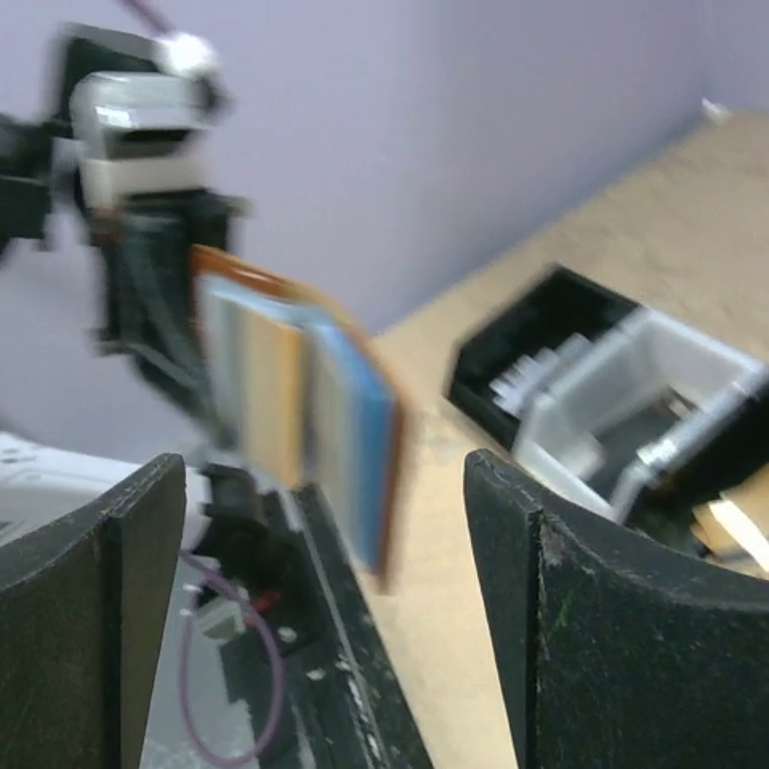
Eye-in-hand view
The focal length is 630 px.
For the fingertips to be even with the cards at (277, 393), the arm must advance 92 millimeters.
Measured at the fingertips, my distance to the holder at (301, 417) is 130 millimeters.
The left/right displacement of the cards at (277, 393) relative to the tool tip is 21 millimeters left.
